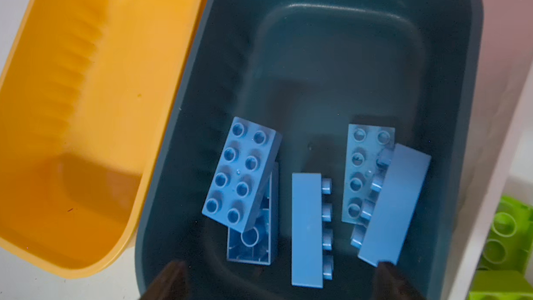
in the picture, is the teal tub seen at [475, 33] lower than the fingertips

no

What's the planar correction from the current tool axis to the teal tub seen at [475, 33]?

right by 4.1 in and up by 2.1 in

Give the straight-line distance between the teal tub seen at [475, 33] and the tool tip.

5.8 in

